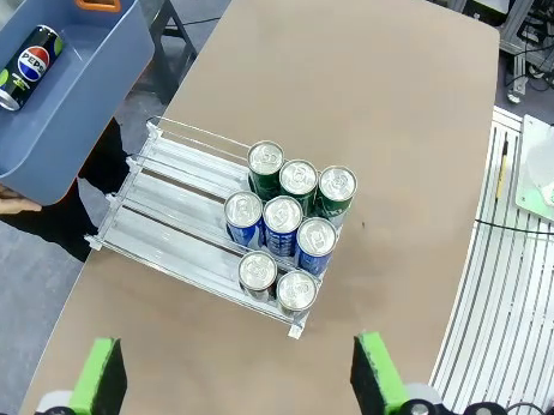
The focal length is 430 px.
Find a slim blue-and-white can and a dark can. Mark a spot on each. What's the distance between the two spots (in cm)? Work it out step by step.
Slim blue-and-white can: pixel (244, 206), depth: about 56.6 cm
Dark can: pixel (12, 89), depth: about 52.0 cm
Difference in the image plane: about 35.6 cm
Depth difference = 56.6 - 52.0 = 4.6 cm
Straight-line distance = sqrt(difference in the image plane^2 + depth difference^2) = sqrt(35.6^2 + 4.6^2) = 35.9 cm
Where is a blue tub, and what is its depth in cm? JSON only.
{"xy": [10, 140], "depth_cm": 54.3}
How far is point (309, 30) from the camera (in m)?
0.834
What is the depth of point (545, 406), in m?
0.654
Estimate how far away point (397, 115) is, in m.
0.751
